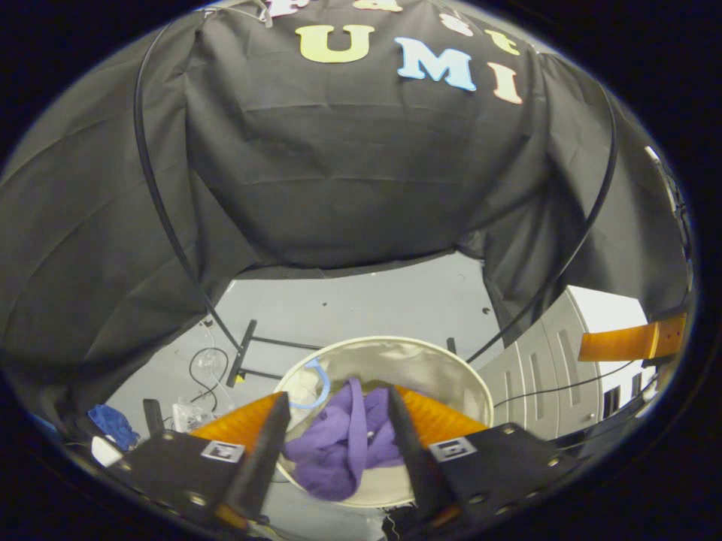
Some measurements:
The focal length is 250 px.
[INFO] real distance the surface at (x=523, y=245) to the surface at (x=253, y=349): 137.3 cm
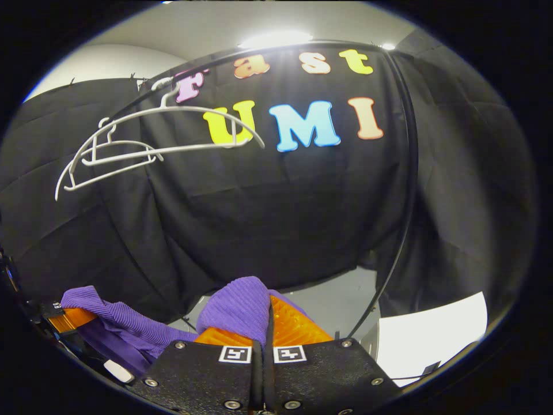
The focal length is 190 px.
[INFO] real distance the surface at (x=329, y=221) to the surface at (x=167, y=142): 119.8 cm
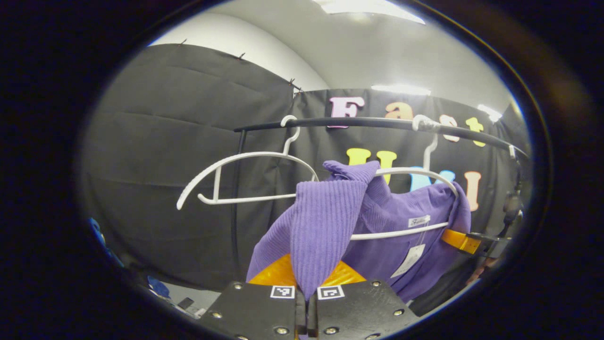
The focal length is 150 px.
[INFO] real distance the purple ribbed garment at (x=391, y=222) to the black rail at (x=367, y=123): 17.9 cm
